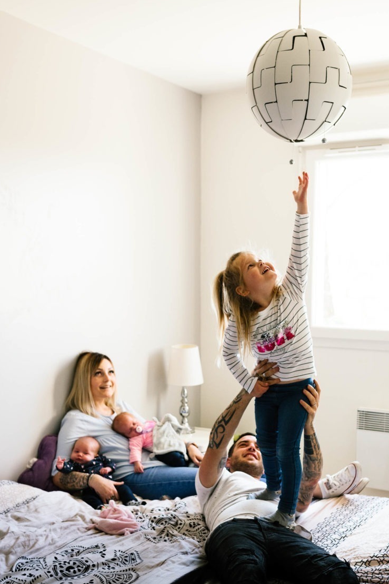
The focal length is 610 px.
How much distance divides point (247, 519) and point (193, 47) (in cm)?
252

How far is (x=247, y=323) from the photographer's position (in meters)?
2.35

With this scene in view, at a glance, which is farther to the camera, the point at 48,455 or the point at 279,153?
the point at 279,153

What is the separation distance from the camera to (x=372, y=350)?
13.0 feet

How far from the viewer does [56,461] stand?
3.02m

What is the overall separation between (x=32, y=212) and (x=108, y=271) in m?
0.69

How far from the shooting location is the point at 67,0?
2.77 m

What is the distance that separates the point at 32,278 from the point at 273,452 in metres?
1.51

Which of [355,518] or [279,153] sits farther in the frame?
[279,153]

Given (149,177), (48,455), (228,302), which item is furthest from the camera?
(149,177)

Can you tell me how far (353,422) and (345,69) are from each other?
9.03ft

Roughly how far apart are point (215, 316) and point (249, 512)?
2274 mm

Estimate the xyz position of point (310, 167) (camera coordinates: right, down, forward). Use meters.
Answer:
(0.78, -0.84, 4.14)

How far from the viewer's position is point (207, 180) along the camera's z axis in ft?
14.9

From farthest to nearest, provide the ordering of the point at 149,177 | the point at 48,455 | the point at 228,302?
the point at 149,177, the point at 48,455, the point at 228,302

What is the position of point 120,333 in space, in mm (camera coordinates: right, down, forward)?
(-454, 258, 3770)

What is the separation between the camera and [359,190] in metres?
4.14

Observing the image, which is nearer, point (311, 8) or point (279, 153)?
point (311, 8)

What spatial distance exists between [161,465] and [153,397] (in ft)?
2.73

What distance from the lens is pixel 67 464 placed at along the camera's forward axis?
3011 millimetres

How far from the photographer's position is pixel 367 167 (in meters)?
4.09

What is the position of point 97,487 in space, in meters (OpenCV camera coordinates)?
(-0.47, 0.93, 2.93)

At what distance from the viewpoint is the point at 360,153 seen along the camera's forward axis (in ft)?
13.1
